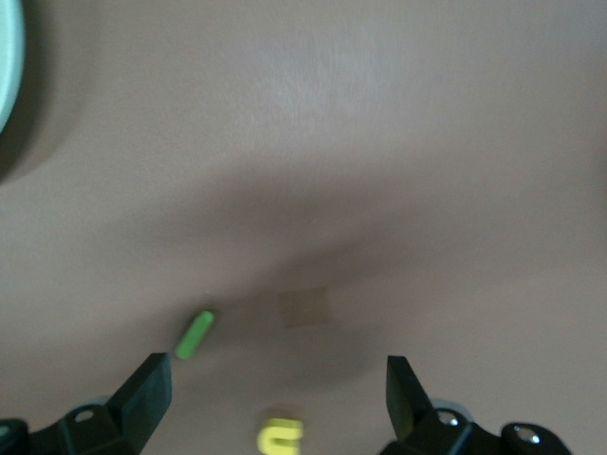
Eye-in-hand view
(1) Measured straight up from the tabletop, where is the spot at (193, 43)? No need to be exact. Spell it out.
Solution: zero centimetres
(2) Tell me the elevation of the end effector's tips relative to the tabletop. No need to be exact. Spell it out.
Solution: six centimetres
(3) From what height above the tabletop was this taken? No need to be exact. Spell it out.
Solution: twenty-one centimetres
